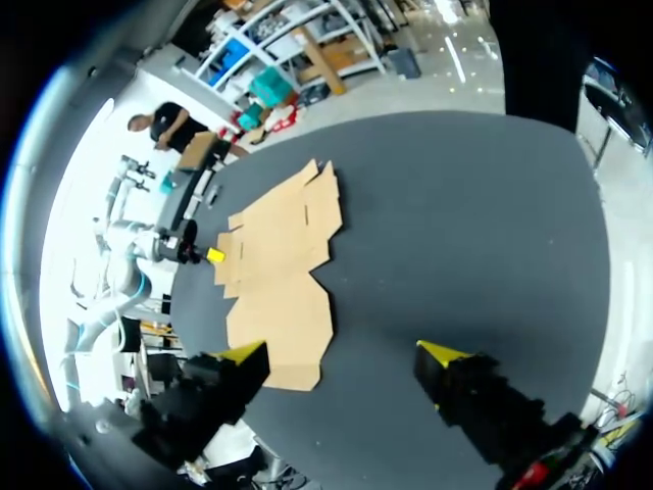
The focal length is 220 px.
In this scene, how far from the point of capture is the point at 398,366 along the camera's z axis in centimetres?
22.6

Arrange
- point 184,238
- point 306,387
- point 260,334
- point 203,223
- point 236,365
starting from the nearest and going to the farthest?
point 236,365 < point 306,387 < point 260,334 < point 184,238 < point 203,223

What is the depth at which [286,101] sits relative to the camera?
2034mm

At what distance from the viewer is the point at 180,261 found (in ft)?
1.383

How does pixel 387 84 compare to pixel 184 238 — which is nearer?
pixel 184 238

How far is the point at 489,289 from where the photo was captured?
19.8cm

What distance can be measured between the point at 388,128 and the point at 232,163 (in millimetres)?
635

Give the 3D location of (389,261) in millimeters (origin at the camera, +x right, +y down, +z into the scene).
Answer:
(62, 0, 270)

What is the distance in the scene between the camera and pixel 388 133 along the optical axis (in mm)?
333

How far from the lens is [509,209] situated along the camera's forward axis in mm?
202

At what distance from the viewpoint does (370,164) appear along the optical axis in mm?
331

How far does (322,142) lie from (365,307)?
363 mm

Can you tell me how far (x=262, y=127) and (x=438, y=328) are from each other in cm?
301.3

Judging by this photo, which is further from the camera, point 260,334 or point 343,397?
point 260,334

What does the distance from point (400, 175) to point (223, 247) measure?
17.38 inches

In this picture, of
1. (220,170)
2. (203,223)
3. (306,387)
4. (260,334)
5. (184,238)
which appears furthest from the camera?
(220,170)

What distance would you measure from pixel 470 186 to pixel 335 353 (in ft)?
0.960

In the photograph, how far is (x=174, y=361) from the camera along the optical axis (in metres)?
1.736

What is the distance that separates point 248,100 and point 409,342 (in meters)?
3.643

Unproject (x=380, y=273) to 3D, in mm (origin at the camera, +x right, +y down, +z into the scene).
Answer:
(50, 14, 272)

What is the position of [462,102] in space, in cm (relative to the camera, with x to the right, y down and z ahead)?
(90.6, -119.3, 106.7)

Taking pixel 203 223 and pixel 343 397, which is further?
pixel 203 223

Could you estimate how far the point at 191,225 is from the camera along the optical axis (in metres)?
0.450
